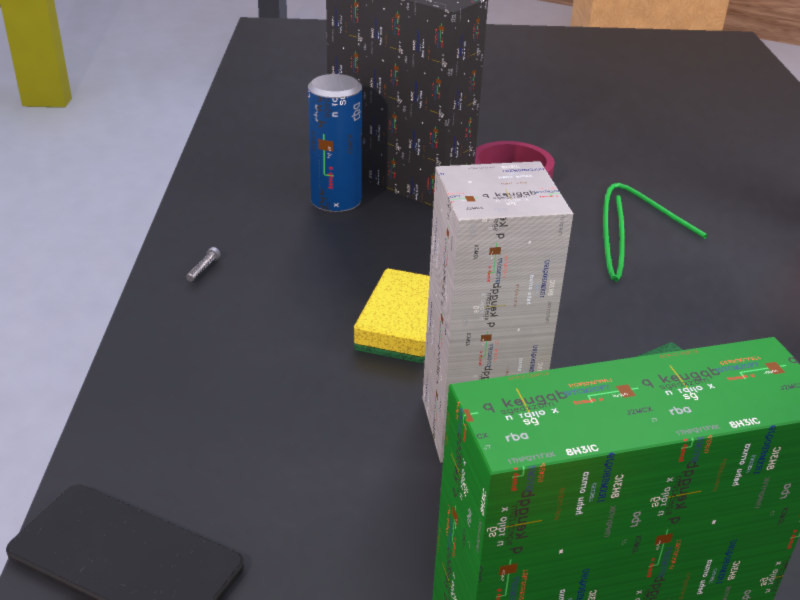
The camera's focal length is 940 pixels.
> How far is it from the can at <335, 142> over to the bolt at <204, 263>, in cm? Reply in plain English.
Roughly 17.8 cm in a straight line.
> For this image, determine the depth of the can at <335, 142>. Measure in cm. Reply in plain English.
I'd say 92.6 cm.
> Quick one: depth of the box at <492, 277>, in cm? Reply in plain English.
It's roughly 59.3 cm from the lens.
